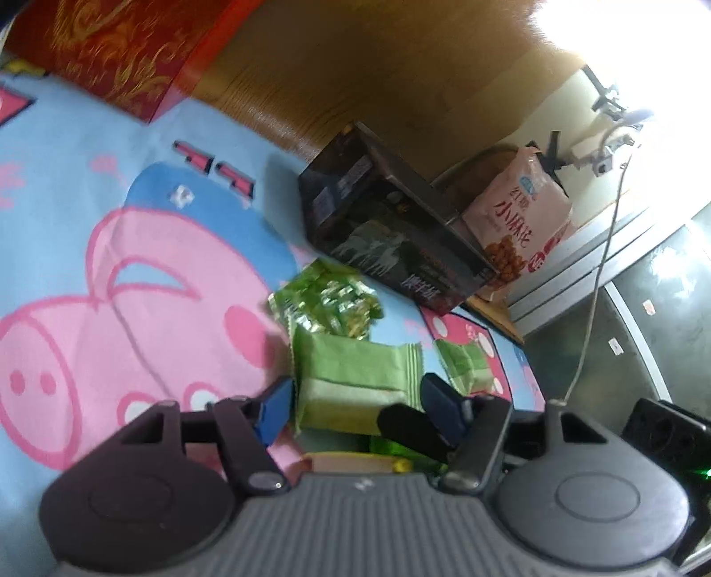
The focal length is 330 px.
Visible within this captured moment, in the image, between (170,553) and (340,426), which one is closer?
(170,553)

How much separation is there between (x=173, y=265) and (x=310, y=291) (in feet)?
0.306

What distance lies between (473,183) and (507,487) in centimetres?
50.5

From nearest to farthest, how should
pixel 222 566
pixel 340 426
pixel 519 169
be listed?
1. pixel 222 566
2. pixel 340 426
3. pixel 519 169

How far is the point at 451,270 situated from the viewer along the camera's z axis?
32.5 cm

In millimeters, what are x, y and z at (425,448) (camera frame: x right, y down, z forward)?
(27, 62, 132)

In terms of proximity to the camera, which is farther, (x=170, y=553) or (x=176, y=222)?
(x=176, y=222)

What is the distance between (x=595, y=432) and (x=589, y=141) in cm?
58.6

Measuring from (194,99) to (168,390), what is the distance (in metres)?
0.302

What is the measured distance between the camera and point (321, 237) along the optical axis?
26.0 centimetres

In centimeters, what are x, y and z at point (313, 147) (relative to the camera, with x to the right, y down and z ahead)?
(-6.2, -19.4, 37.1)

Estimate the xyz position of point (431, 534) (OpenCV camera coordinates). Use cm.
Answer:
(1.2, 4.0, 4.7)

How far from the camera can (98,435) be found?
84 millimetres

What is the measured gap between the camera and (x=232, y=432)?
0.076m

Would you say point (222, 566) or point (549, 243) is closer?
point (222, 566)

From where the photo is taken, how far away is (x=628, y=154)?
19.28 inches

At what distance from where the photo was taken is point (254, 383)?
0.504 ft

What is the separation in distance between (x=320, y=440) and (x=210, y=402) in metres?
0.061

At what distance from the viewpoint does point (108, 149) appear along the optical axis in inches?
5.81

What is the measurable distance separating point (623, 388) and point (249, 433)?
30.17 inches

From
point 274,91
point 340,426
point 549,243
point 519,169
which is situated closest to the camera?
point 340,426

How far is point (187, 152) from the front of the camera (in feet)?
0.682

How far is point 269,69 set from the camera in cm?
28.8
